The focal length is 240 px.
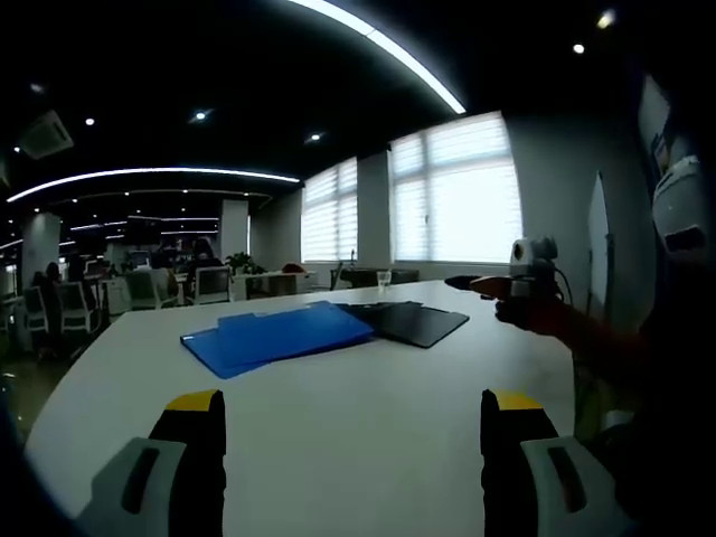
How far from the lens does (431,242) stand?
113.79 inches

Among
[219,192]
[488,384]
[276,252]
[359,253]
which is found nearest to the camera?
[488,384]

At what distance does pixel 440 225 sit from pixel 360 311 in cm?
240.6

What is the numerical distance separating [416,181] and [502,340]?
9.665 ft

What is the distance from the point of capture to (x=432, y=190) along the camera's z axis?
9.078ft

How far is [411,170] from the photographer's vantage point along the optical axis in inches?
117.74

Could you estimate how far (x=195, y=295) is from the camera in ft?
7.46

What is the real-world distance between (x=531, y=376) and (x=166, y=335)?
0.84 metres

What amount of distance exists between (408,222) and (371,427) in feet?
10.39

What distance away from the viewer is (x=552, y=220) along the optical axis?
5.412 ft

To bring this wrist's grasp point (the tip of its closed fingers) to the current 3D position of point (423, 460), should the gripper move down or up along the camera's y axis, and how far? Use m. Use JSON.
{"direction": "down", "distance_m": 0.117}

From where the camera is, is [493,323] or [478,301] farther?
[478,301]

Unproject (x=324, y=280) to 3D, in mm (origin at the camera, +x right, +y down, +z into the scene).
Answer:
(-681, -63, 4989)

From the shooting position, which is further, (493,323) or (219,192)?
(219,192)

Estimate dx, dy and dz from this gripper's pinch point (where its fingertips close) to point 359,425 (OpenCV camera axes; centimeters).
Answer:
(0.6, 11.2, 11.1)

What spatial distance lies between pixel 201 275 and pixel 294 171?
379.2 cm

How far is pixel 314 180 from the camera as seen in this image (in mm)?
5126

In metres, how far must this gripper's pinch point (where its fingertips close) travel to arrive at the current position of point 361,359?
0.32

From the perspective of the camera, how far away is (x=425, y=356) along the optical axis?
1.413 feet

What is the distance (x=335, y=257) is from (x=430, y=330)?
421.8 centimetres

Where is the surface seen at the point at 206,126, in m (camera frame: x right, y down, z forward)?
(-2.348, -2.435, 2.511)

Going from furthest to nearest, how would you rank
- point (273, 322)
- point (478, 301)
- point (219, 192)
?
point (219, 192), point (478, 301), point (273, 322)

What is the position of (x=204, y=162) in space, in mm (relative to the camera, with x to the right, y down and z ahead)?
(-3108, -2448, 3599)

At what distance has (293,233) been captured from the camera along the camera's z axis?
6108mm

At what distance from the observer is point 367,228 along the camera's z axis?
3838 millimetres

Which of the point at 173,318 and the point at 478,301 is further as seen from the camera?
the point at 478,301

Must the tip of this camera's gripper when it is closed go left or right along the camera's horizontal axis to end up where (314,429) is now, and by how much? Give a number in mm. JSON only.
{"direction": "left", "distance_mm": 45}
